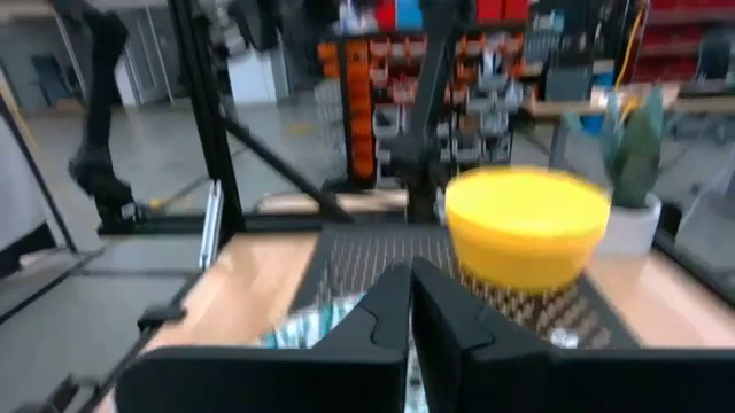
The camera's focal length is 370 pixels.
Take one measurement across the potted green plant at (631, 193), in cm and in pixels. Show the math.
Actual span ≈ 22.3 cm
Edges: (631, 255), (633, 109)
Span in the image = √((633 − 631)² + (255 − 109)²) = 146 px
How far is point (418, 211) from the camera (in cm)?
67.9
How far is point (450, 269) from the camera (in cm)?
31.1
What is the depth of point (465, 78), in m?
2.328
